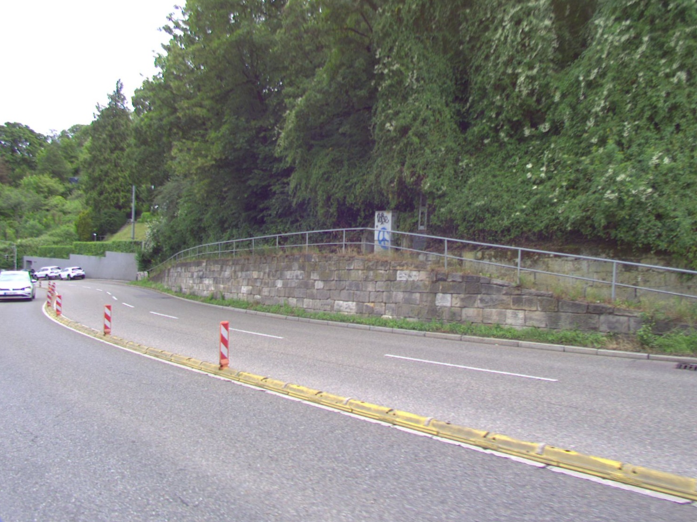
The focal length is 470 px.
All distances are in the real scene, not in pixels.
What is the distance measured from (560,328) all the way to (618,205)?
9.34ft

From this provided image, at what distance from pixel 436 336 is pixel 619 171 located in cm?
534

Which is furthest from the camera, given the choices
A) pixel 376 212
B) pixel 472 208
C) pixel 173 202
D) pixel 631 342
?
pixel 173 202

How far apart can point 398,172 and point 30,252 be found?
7497cm

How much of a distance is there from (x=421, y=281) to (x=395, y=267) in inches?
37.4

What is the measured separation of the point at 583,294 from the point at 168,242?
34213mm

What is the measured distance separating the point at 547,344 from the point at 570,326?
64 centimetres

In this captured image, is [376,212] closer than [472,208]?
No

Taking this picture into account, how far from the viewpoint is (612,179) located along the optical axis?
10.5m

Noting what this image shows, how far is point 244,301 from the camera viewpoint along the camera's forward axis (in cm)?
1917

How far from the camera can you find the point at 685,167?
10.5m

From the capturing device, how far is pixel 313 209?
746 inches

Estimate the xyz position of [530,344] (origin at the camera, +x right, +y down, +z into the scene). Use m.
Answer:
(3.81, 1.71, 9.97)

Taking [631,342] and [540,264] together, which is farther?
[540,264]

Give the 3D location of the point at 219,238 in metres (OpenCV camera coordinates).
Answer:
(-7.43, -1.24, 26.85)

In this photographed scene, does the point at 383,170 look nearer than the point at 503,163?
No

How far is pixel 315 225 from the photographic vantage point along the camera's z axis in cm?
1841

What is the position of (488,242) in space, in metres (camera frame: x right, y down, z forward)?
(3.86, -0.49, 13.10)

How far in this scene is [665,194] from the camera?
10326 mm

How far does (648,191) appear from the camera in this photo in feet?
33.3

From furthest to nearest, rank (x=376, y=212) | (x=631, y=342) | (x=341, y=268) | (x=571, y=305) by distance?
(x=376, y=212)
(x=341, y=268)
(x=571, y=305)
(x=631, y=342)

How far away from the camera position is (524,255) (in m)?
12.2

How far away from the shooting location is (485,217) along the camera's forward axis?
1316 centimetres
